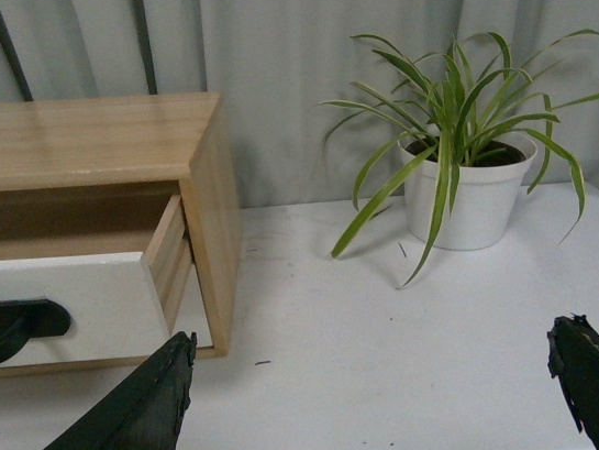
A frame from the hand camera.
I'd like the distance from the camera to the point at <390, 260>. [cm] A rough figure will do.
Somewhere near 59 centimeters.
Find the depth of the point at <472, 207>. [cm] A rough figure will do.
Close to 56 centimeters.
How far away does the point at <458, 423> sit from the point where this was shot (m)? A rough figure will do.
It's 0.37 meters away.
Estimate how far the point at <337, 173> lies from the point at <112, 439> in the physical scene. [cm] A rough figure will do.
I'd say 66 centimeters.
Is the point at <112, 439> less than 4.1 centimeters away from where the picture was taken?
No.
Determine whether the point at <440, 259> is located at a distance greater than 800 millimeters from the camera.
No.
